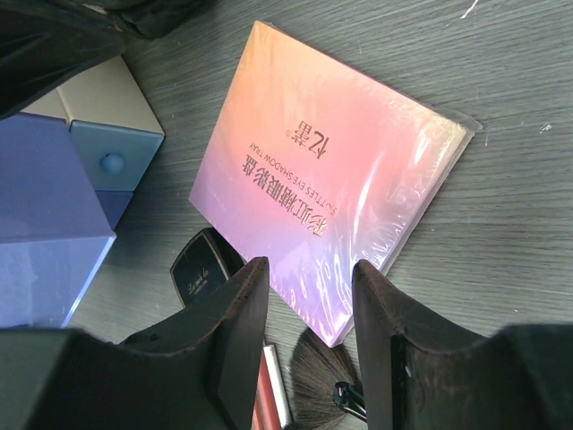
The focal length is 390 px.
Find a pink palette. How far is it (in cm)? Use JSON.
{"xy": [332, 156], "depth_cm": 23.1}
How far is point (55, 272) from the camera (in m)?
0.247
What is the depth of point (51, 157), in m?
0.260
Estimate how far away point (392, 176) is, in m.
0.208
